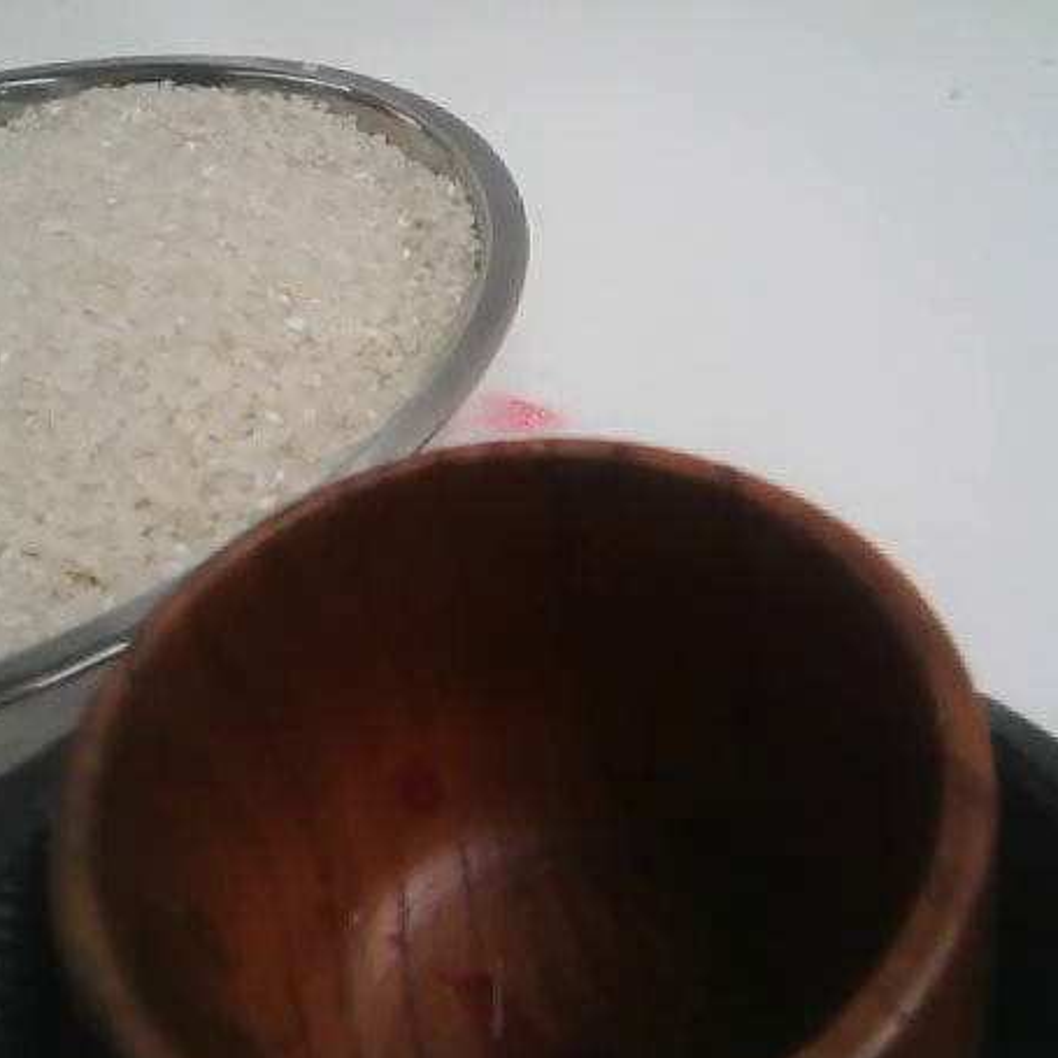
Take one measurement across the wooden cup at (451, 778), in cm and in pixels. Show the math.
True size ≈ 6.7 cm
Endpoints: (68, 778), (991, 778)
Size in the image = 991 - 68 = 923 px
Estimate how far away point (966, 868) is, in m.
0.077
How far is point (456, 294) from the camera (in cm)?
22.2
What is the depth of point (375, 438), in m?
0.185
